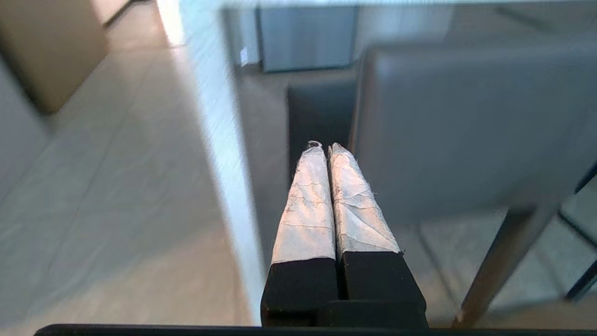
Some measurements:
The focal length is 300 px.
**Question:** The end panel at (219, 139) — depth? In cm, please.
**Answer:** 34.7cm

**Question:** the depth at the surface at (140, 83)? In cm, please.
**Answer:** 195.6cm

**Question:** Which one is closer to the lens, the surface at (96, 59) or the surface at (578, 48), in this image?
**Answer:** the surface at (578, 48)

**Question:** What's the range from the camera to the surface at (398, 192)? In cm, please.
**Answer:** 36.6cm

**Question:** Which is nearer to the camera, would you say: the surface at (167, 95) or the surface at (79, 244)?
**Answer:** the surface at (79, 244)

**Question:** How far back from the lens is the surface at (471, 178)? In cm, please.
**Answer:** 38.2cm

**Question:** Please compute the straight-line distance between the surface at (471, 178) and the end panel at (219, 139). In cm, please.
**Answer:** 31.3cm

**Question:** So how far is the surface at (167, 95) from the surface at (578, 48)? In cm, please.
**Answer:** 190.1cm

